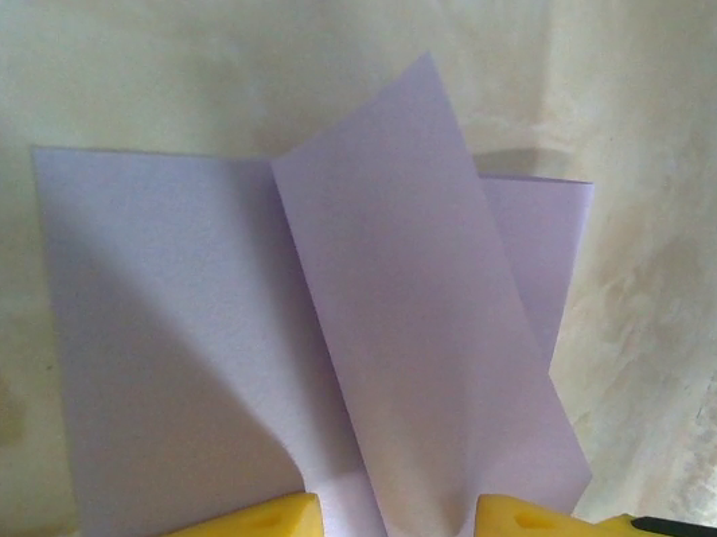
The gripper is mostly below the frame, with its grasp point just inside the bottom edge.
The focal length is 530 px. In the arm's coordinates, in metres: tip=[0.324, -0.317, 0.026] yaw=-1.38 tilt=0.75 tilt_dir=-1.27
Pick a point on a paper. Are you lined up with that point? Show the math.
Paper: at (459, 419)
Going straight down, the gripper lands at: (383, 509)
Error right in the picture ≈ 0.013 m
Error up in the picture ≈ 0.016 m
Picture right, in the arm's axes = (cos(yaw), sin(yaw)) = (cos(-1.38), sin(-1.38)) = (0.190, -0.982)
Picture up, in the arm's axes = (-sin(yaw), cos(yaw)) = (0.982, 0.190)
Move = error right × picture right + error up × picture up = 0.013 × (0.190, -0.982) + 0.016 × (0.982, 0.190) = (0.018, -0.010) m
New position = tip + move = (0.324, -0.317) + (0.018, -0.010) = (0.342, -0.327) m
Length of the move = √(0.018² + (-0.010)²) = 0.021 m
Lined up (within 0.02 m)? 0.021 ≥ 0.02, so no
